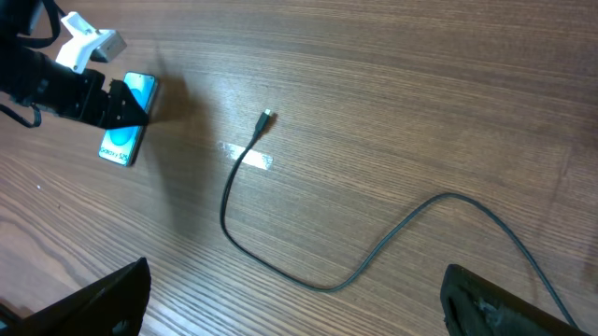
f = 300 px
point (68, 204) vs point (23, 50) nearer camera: point (23, 50)
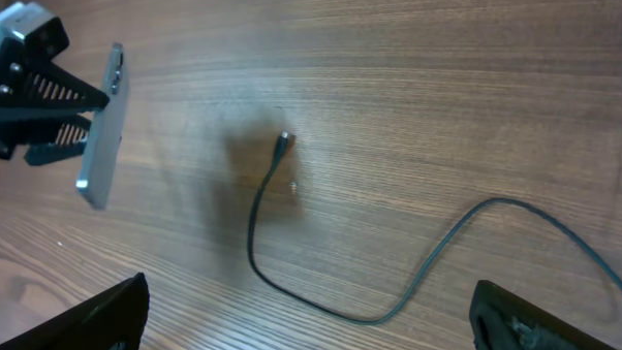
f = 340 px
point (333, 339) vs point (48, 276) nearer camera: point (333, 339)
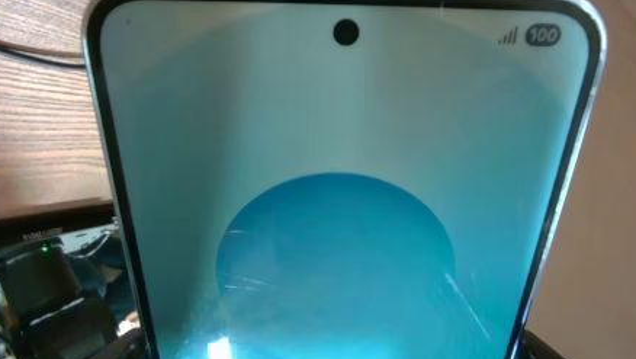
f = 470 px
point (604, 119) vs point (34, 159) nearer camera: point (34, 159)
